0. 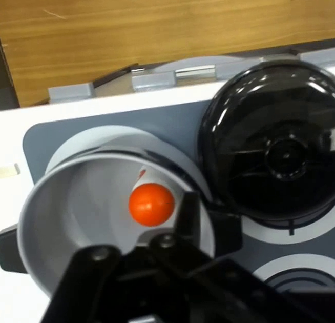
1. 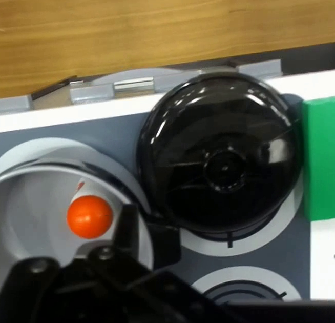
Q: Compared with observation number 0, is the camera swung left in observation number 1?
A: no
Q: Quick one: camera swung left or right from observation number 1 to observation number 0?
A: left
